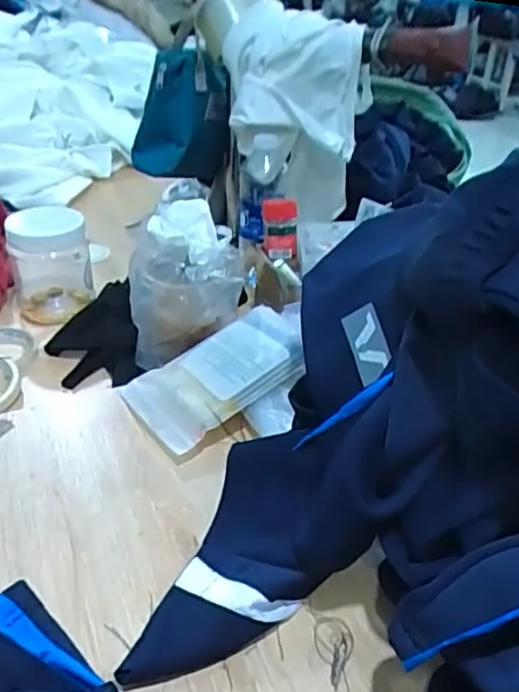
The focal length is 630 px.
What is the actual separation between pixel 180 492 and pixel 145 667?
0.483 feet

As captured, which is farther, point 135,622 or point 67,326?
point 67,326

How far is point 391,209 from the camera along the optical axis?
0.53 meters

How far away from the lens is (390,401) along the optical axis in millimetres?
411

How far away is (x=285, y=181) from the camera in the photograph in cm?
87.6

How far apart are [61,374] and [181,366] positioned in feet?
0.64

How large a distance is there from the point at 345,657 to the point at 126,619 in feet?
0.48

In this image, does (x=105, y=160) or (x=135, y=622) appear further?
(x=105, y=160)

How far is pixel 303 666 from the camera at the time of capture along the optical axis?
0.40 meters

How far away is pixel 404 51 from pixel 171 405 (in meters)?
0.49

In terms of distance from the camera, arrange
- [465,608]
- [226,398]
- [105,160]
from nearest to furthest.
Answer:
[465,608], [226,398], [105,160]

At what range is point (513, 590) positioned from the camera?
1.043 feet

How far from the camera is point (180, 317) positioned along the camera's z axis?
0.62 meters

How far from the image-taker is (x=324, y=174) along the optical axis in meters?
0.89

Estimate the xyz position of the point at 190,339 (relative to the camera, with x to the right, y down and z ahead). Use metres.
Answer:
(-0.071, -0.007, 0.645)

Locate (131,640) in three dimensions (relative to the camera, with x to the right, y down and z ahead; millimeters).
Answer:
(-84, 194, 414)

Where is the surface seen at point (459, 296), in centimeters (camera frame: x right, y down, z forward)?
(11.3, -2.8, 35.0)

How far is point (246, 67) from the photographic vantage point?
84.7cm

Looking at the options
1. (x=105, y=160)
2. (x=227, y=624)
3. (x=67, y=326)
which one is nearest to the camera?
(x=227, y=624)

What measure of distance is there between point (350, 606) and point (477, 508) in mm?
132

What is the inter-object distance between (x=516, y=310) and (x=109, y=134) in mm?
1046

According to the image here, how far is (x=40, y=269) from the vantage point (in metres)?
0.86
